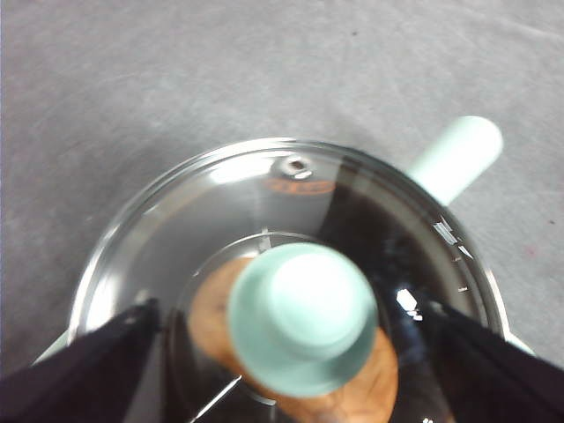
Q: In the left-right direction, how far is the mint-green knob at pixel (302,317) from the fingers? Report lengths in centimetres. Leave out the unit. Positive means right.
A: 0.3
